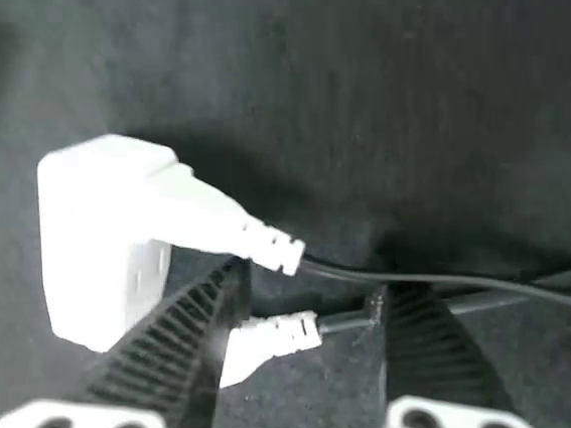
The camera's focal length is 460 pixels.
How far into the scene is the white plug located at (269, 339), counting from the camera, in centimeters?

12.6 centimeters

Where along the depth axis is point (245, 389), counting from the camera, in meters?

0.143 meters

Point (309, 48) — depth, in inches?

4.0 inches

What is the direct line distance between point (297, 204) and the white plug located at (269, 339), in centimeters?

3.9 centimeters

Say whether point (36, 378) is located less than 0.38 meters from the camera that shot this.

yes

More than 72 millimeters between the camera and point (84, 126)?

yes

